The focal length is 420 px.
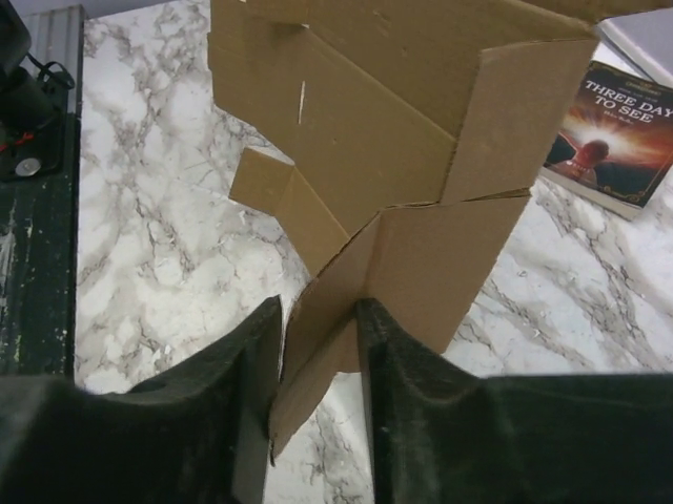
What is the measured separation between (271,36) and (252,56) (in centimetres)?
3.0

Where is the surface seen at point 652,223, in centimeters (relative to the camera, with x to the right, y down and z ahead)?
(31.3, -3.1, 40.7)

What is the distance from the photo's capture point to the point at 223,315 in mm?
384

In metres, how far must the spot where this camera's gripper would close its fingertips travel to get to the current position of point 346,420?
0.215

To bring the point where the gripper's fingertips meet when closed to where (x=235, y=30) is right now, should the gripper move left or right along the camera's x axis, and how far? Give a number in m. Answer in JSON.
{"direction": "left", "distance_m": 0.067}

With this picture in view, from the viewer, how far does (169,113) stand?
0.536 m

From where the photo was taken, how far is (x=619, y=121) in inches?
18.34

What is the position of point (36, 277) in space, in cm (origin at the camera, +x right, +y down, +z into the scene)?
(-30.9, 2.4, 41.8)

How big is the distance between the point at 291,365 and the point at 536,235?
0.351 metres

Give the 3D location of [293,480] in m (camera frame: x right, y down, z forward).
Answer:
(-0.034, 0.171, 0.310)

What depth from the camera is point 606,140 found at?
0.452m

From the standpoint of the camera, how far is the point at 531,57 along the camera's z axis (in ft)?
0.347

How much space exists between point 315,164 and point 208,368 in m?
0.208

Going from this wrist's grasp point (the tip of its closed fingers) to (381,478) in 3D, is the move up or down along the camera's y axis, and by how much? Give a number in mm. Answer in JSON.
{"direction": "down", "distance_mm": 27}

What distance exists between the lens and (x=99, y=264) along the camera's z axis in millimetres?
422

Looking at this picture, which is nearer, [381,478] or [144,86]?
[381,478]

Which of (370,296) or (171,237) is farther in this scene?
(171,237)

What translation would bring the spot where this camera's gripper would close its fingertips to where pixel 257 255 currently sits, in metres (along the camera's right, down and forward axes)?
(-0.075, -0.017, 0.266)

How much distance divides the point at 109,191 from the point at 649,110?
0.627 metres

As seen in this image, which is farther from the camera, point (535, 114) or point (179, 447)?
point (535, 114)

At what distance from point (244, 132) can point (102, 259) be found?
21.8 cm

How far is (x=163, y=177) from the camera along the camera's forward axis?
47.8 centimetres

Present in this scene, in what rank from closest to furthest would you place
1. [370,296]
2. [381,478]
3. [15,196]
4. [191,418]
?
[191,418], [381,478], [370,296], [15,196]

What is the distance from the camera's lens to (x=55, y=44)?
0.637 meters

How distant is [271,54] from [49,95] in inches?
18.04

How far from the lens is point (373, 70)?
0.199 meters

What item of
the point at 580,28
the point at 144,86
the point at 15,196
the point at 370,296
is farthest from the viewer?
the point at 144,86
